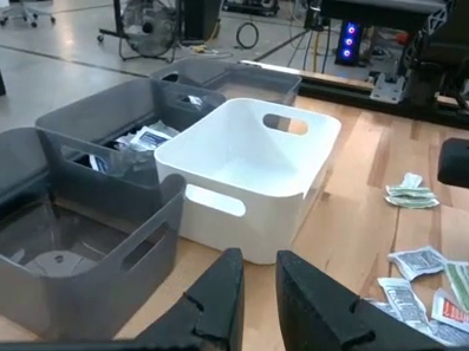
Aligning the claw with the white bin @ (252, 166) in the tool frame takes 2.1 cm to the right and 7.6 cm down.
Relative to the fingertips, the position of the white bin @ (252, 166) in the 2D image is higher.
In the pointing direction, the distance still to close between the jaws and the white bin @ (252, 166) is 39.2 cm.
